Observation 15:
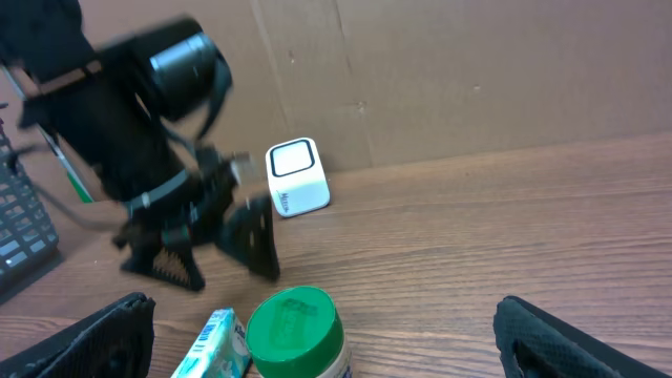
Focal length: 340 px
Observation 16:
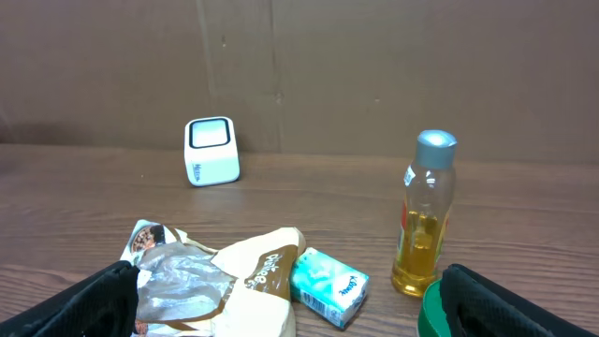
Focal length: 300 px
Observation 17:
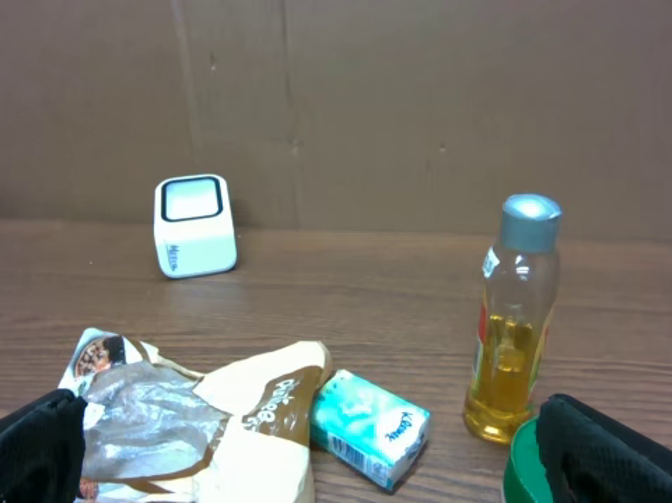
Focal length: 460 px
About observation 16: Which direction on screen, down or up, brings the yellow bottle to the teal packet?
down
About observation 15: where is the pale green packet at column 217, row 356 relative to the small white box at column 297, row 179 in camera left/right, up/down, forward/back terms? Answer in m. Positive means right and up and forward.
[-0.038, -0.151, -0.258]
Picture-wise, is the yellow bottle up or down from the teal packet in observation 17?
up
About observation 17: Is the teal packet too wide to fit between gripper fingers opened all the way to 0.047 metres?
yes
